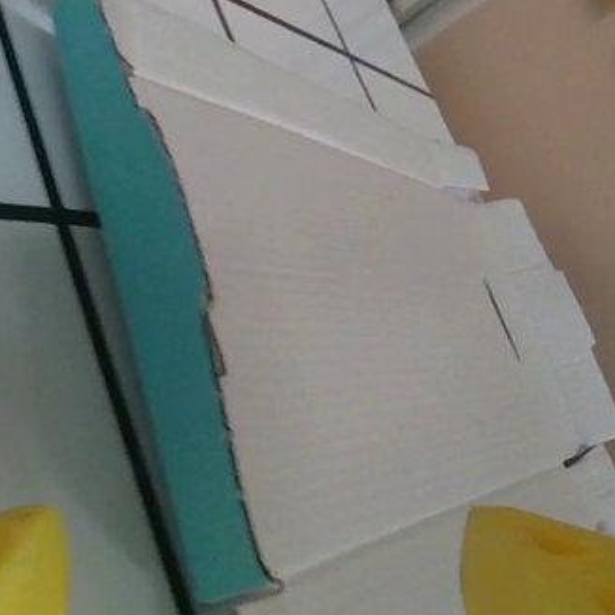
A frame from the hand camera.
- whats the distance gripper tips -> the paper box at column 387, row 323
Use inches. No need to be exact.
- 6 inches
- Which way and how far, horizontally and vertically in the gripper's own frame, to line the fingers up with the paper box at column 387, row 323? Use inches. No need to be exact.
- right 2 inches / down 2 inches
